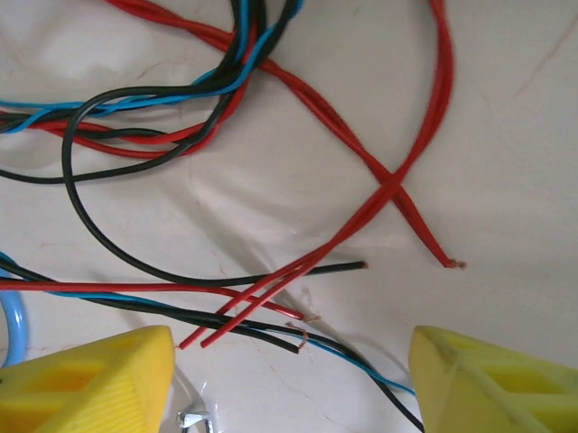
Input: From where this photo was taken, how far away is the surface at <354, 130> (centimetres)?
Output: Approximately 13.1 cm.
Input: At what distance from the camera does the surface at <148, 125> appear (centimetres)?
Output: Approximately 14.5 cm.
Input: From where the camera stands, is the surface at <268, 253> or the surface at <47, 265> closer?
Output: The surface at <268, 253>.
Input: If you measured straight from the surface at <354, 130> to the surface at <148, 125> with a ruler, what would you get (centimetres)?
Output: Approximately 8.3 cm.
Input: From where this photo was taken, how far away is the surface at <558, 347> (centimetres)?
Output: Approximately 15.1 cm.
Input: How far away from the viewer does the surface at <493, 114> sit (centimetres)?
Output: Approximately 12.1 cm.
